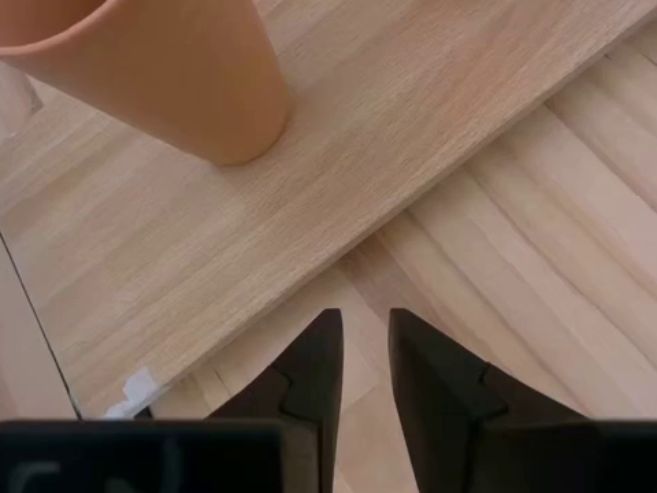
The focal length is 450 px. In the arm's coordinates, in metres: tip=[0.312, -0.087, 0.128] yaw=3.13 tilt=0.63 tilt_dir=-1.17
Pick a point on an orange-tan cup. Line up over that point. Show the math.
Orange-tan cup: at (155, 69)
Spot straight below the gripper: (422, 335)
Offset right in the image ~ -0.066 m
Offset up in the image ~ 0.078 m
Image right, in the arm's axes = (cos(yaw), sin(yaw)) = (cos(3.13), sin(3.13)) = (-1.000, 0.012)
Image up, in the arm's axes = (-sin(yaw), cos(yaw)) = (-0.012, -1.000)
Move = offset right * image right + offset up * image up = -0.066 * (-1.000, 0.012) + 0.078 * (-0.012, -1.000) = (0.065, -0.079) m
New position = tip + move = (0.312, -0.087) + (0.065, -0.079) = (0.377, -0.166) m
Length of the move = sqrt(0.065**2 + (-0.079)**2) = 0.102 m
Lined up before the move (within 0.02 m)? 0.102 >= 0.02, so no
